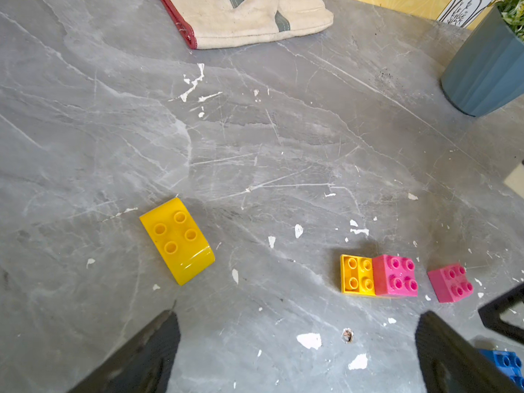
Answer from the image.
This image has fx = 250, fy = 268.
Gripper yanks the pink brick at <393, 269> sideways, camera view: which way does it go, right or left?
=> left
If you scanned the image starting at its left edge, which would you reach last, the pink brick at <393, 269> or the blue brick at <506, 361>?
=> the blue brick
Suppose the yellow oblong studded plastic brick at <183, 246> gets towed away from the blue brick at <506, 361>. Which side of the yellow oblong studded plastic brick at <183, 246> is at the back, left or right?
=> right
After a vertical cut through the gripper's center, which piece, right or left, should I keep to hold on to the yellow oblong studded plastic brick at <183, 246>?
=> left
